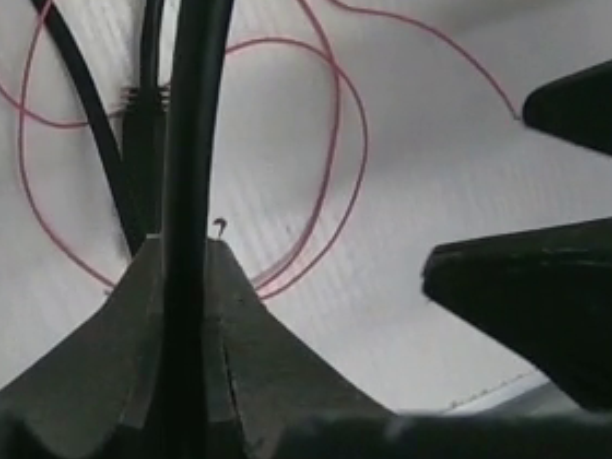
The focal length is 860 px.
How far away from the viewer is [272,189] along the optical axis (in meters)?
0.264

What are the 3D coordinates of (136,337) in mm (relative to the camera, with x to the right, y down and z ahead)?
(-20, 12, 98)

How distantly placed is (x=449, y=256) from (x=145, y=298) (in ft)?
0.320

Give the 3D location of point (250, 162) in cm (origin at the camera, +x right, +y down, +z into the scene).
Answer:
(-1.7, -2.0, 26.0)

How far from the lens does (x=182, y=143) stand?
3.94 inches

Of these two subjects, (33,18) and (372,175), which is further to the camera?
(372,175)

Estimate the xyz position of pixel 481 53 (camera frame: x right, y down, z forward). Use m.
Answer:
(0.055, -0.056, 0.278)

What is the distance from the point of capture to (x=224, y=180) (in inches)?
10.15

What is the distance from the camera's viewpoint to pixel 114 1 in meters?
0.235

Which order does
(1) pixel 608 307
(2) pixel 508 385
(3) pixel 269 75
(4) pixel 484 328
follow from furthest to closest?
(2) pixel 508 385 → (3) pixel 269 75 → (4) pixel 484 328 → (1) pixel 608 307

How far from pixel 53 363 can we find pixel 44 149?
16.0cm

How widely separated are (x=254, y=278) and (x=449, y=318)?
70mm

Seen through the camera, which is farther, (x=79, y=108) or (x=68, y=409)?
(x=79, y=108)

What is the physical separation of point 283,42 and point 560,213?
114 millimetres

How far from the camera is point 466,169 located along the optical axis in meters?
0.286

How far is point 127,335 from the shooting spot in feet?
0.325

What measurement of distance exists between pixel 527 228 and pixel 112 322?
218mm

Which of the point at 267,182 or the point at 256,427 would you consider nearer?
the point at 256,427

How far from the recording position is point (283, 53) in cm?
25.6

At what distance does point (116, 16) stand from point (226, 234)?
73 mm

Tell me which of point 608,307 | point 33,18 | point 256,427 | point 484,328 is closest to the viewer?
point 256,427

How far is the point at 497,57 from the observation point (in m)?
0.280

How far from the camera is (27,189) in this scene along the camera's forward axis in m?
0.239
